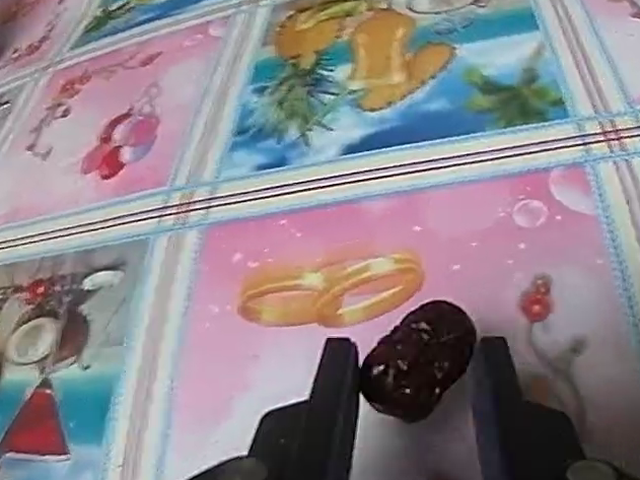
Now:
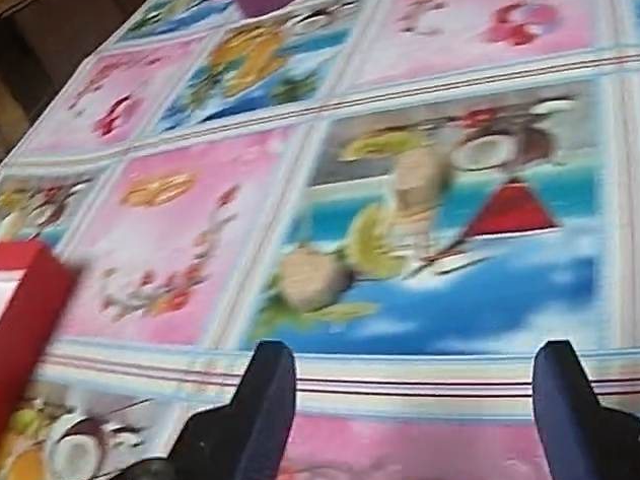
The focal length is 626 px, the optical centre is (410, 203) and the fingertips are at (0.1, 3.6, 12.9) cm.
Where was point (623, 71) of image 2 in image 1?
[182, 226]
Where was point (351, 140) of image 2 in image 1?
out of view
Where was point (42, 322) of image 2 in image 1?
out of view
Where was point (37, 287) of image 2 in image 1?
out of view
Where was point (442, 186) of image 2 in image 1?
out of view
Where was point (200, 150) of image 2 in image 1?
out of view
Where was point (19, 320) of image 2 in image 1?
out of view
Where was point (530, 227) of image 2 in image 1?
[47, 451]
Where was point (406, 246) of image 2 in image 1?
out of view
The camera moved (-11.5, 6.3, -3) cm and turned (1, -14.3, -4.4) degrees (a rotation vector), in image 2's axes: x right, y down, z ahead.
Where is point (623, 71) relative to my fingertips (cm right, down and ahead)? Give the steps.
Same point in image 1: (182, 226)
Lens distortion: too large to triangulate
Depth ≈ 24.8 cm
Right of the camera ≈ 8.9 cm
Down from the camera ≈ -5.6 cm
From the fingertips = (right, down, depth) - fingertips = (8.9, -5.6, 24.8) - (0.1, 3.6, 12.9) = (8.8, -9.2, 11.9) cm
Between the fingers? no
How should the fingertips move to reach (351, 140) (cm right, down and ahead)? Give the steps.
Same point in image 1: out of view, so can't triangulate
Depth ≈ 27.9 cm
Right of the camera = (x - centre x) × depth / focal length = (351 - 410) × 27.9 / 626 = -2.6 cm
Down from the camera = (y - centre y) × depth / focal length = (140 - 203) × 27.9 / 626 = -2.8 cm
From the fingertips = (right, down, depth) - fingertips = (-2.6, -2.8, 27.9) - (0.1, 3.6, 12.9) = (-2.7, -6.4, 15.0) cm
Between the fingers? no
